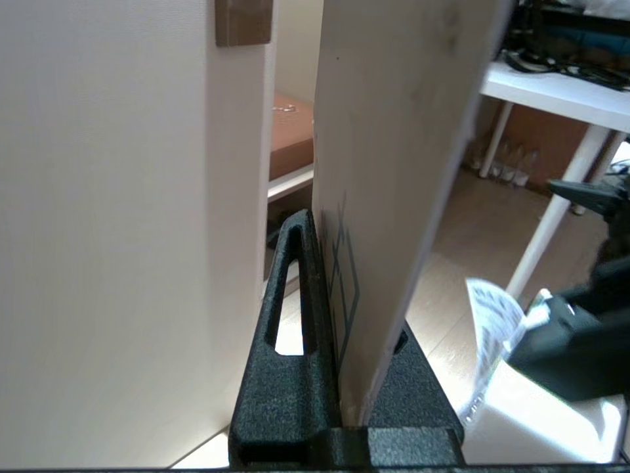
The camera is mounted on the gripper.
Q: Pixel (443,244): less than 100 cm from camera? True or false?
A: False
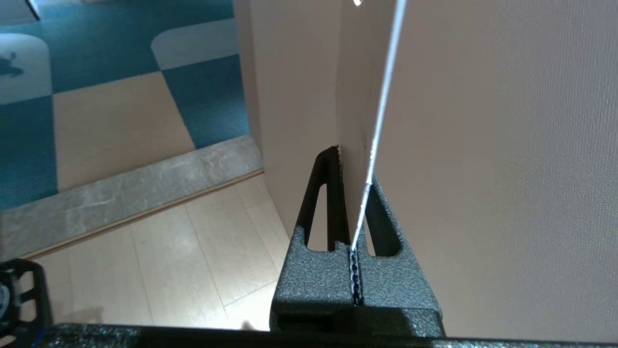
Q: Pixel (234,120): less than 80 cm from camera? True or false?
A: False
